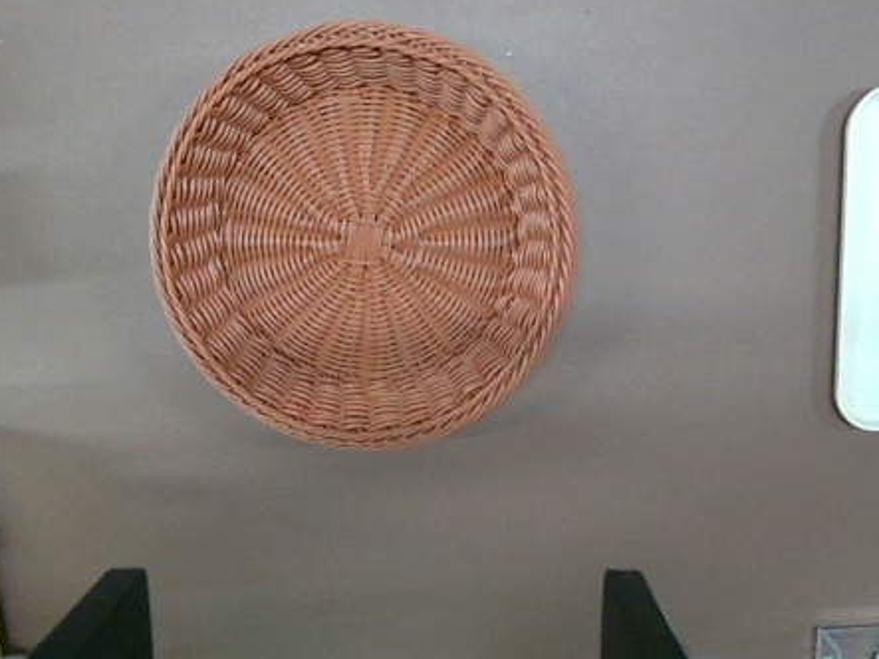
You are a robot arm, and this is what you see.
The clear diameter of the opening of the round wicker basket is 27.2 cm.
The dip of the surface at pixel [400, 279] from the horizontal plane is 2°.
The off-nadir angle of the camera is 12°.
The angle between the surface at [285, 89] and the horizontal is 58°.
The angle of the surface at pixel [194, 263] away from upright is 35°.
